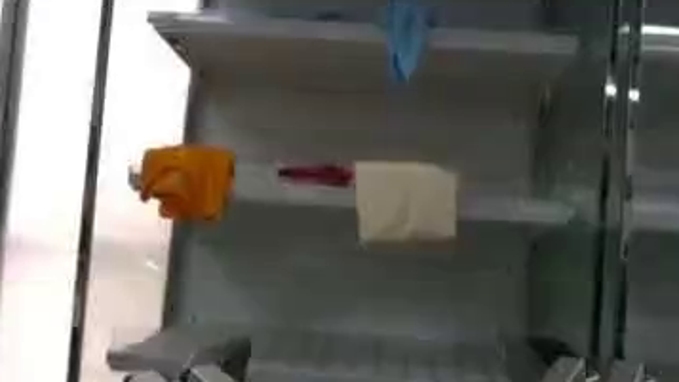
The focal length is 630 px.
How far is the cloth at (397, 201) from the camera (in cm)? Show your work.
Real span ≈ 19.2 cm
Edges: (356, 201), (455, 201)
Span in pixels = 455 − 356 = 99 px
Distance = focal length × real span ÷ span in pixels = 630 × 19.2 ÷ 99 = 122.2 cm
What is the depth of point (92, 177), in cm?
117.0
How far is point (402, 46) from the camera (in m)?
1.251
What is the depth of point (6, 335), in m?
1.905
